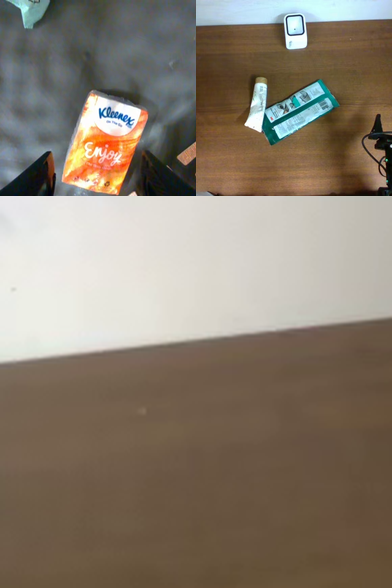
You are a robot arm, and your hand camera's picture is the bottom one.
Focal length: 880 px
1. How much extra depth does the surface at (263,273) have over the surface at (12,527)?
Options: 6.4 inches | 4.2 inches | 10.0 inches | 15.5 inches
6.4 inches
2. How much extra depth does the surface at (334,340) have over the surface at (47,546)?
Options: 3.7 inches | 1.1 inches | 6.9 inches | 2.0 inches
6.9 inches
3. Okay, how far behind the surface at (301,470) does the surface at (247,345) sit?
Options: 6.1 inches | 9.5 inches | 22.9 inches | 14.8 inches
6.1 inches
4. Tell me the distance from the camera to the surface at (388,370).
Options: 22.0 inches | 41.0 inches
22.0 inches
